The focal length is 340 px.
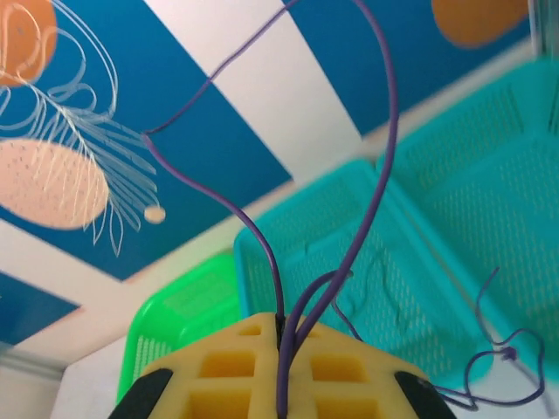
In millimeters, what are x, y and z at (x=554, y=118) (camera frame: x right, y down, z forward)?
(378, -125, 465)

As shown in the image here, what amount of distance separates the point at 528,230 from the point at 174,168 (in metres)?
0.49

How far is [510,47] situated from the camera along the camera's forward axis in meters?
0.46

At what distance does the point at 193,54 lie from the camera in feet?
1.36

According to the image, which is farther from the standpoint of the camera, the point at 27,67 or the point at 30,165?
the point at 30,165

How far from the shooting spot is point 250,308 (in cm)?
49.3

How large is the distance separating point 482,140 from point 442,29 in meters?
0.18

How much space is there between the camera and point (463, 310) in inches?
13.03

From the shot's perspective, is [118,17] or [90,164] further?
[90,164]

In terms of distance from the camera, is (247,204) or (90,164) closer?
(90,164)

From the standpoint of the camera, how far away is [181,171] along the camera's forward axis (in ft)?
1.72

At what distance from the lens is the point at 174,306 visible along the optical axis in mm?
657

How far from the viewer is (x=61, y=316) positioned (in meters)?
0.74

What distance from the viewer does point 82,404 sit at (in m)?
0.74

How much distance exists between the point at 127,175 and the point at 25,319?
482 mm

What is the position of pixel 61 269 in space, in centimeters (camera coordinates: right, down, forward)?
(-40.7, 11.2, 64.0)

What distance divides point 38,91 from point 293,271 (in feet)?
1.50
